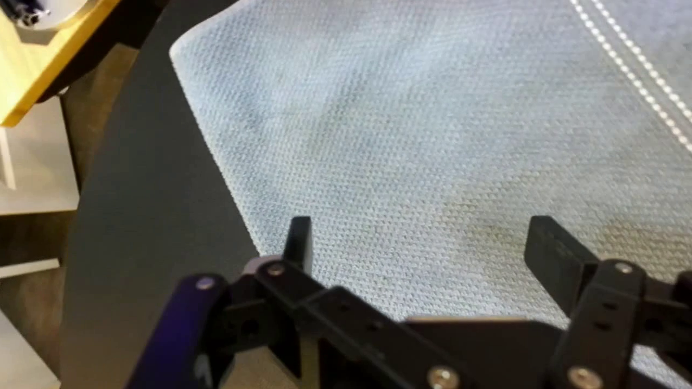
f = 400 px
| closer one (the surface at <423, 198>, the surface at <249, 142>) | the surface at <423, 198> |
| Distance (the grey-blue cloth seen at <378, 135>, the surface at <249, 142>) | 11.1 cm |
| farther from viewpoint the grey-blue cloth seen at <378, 135> vs the surface at <32, 267> | the surface at <32, 267> |
| depth of the surface at <464, 297> | 26.9 cm |
| the surface at <101, 106> camera range | 158.9 cm |
| the surface at <17, 154> distance from viewpoint | 140.0 cm |
| the surface at <557, 359> depth | 7.5 cm |
